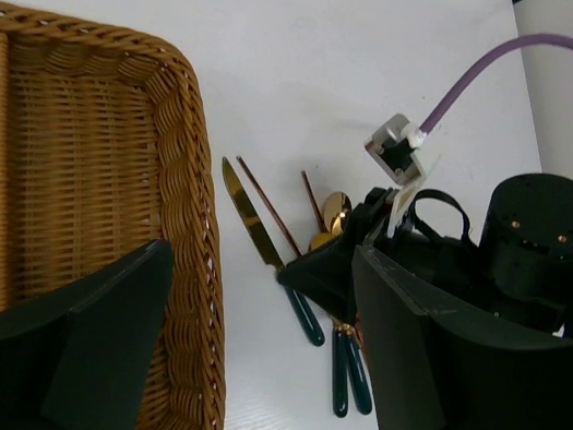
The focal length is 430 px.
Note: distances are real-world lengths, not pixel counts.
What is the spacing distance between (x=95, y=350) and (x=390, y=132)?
0.23 metres

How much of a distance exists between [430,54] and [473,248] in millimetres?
394

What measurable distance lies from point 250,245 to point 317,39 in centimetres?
24.5

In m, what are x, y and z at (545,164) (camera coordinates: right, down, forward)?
(0.464, -0.091, 0.773)

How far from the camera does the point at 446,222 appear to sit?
0.56 meters

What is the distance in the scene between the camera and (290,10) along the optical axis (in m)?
0.45

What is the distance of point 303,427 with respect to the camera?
0.39m

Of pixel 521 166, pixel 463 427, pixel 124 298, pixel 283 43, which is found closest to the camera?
pixel 463 427

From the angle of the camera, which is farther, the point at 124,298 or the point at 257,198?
the point at 257,198

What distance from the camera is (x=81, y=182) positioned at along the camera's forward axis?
11.80 inches

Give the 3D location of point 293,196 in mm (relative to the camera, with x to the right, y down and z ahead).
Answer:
(6, -18, 420)

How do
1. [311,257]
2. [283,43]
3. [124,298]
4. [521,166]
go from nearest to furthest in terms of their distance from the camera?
[124,298], [311,257], [283,43], [521,166]

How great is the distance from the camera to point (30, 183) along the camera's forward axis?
0.28 m

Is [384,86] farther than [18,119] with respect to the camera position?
Yes

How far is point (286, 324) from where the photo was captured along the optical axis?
396mm

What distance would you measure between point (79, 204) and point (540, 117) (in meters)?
0.79

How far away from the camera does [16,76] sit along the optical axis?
280 millimetres

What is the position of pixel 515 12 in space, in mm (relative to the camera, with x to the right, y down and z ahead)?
(437, -386, 810)

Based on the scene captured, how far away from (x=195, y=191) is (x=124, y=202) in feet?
0.20

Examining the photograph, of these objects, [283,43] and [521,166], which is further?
[521,166]

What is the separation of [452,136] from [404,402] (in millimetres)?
571

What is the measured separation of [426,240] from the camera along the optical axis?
12.23 inches

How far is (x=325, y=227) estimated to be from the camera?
0.43m
